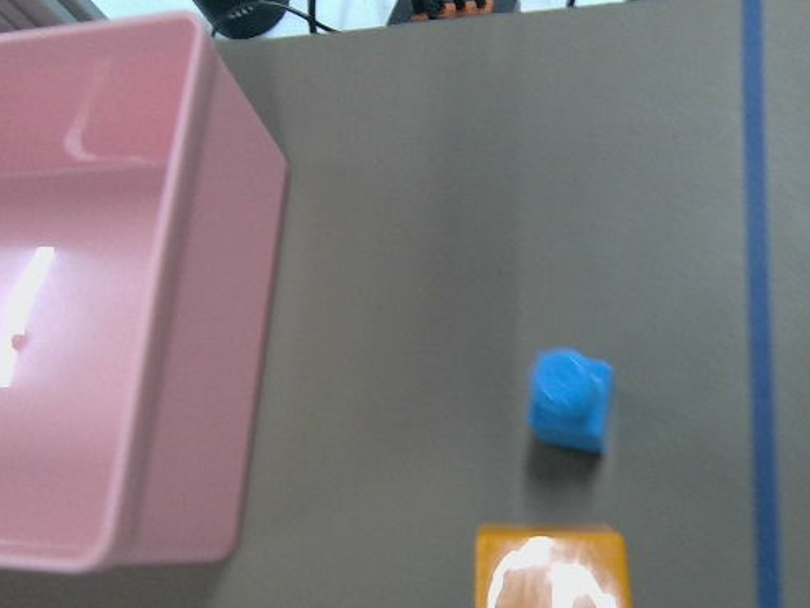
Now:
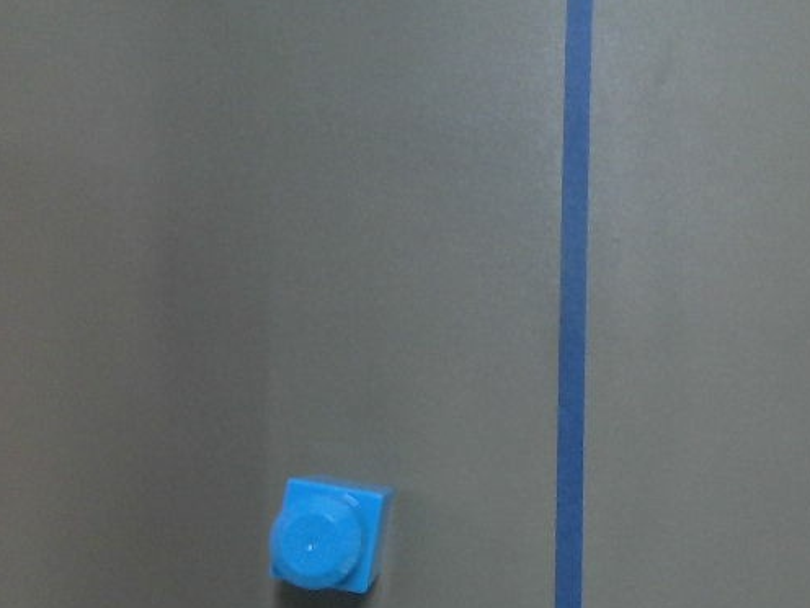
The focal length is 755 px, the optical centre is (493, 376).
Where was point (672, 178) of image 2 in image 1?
out of view
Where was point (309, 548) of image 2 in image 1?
[560, 384]
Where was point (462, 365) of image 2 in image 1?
[668, 292]
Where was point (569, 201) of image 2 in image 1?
[750, 169]
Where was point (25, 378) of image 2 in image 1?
[352, 313]
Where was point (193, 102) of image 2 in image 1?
[470, 127]
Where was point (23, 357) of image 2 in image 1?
[351, 299]
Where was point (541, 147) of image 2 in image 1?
[726, 133]
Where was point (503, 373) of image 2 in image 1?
[701, 296]
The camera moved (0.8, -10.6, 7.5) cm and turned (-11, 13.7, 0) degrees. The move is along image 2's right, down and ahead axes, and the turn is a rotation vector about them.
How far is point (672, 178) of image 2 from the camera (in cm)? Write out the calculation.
Same point in image 1: out of view, so can't triangulate
Estimated depth ≈ 29.1 cm
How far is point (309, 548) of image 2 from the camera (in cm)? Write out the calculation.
Same point in image 1: (560, 384)
Lens distortion: small
With the camera's turn undone = (560, 384) rotated by (11, -13.7, 0) degrees = (377, 236)
Parallax in y = 236 − 548 = -312 px
Pixels from centre = 236 − 376 = -140 px
Depth = (focal length × move down − pixels from centre × move ahead) / parallax = (755 × (-10.6) − (-140) × 7.5) / (-312) = (-8003 − (-1050)) / (-312) = -6953 / (-312) = 22.3 cm
